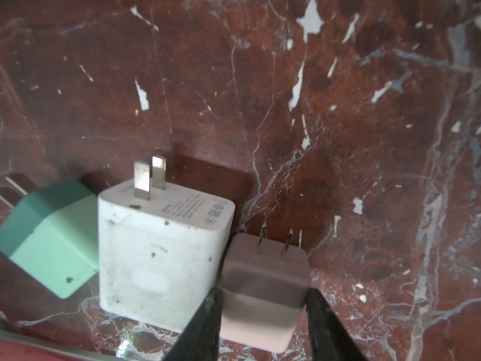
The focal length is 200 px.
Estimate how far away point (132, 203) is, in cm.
8.3
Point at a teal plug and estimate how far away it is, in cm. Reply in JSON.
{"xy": [45, 236], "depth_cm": 9.4}
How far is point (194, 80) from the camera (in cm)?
9.5
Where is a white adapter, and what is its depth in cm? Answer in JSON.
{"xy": [163, 223], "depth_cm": 8.1}
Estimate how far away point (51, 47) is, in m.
0.096
